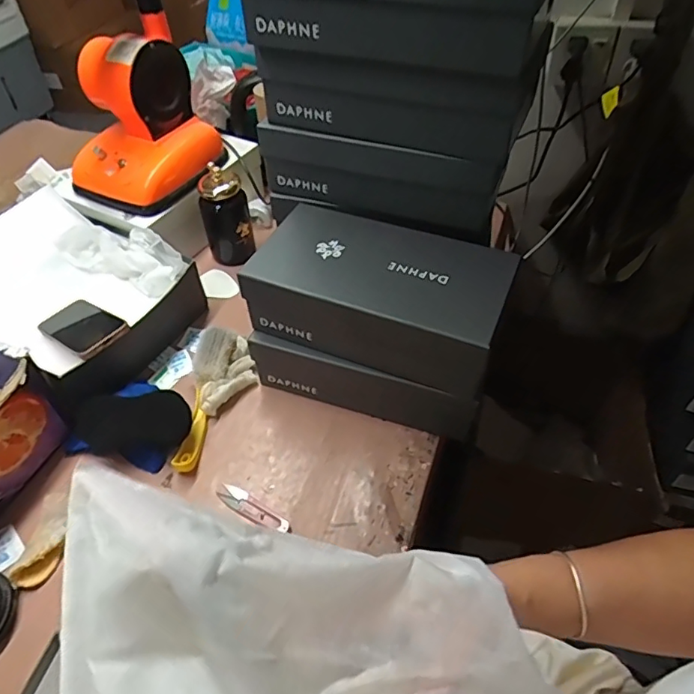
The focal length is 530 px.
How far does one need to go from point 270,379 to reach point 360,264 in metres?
0.216

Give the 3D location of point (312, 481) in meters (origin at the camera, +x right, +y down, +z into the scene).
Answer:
(-0.043, 0.167, 0.663)

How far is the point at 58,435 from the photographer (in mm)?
677

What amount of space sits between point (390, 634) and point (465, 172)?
0.484 metres

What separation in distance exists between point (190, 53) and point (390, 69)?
0.866 m

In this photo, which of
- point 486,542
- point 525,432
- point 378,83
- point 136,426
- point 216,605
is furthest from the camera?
point 525,432

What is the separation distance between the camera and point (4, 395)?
1.950 ft

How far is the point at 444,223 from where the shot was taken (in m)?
0.670

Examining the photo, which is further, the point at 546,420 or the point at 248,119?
the point at 546,420

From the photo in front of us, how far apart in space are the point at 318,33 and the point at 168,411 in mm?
469

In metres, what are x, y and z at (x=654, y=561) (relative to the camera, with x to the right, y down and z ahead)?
(0.223, 0.156, 0.387)

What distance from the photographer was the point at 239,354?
78.2cm

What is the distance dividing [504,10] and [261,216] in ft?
1.954

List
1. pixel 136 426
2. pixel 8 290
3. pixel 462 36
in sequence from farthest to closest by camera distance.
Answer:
pixel 8 290 → pixel 136 426 → pixel 462 36

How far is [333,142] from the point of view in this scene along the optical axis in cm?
64.8

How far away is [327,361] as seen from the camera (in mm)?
668

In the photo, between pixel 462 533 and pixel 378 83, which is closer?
pixel 378 83

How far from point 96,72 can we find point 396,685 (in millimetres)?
878

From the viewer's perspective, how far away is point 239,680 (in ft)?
0.979

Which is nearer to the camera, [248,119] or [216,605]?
[216,605]

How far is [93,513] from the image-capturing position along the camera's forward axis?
12.83 inches

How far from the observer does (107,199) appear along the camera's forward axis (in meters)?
0.856

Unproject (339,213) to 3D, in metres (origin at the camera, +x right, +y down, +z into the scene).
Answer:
(-0.009, -0.174, 0.693)
